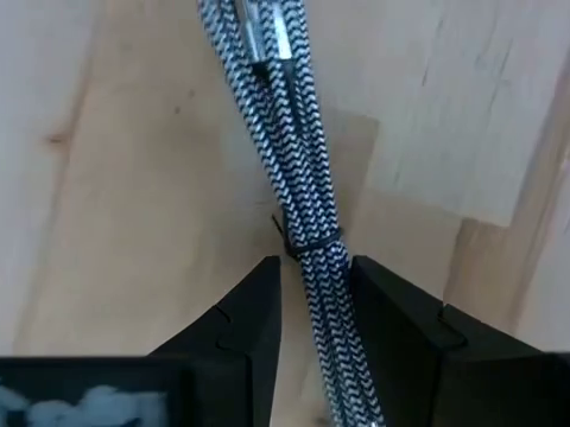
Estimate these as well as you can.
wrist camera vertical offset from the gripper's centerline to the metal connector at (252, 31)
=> 6.4 centimetres up in the tool frame.
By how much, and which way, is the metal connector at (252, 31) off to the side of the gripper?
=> 1.9 centimetres left, more or less.
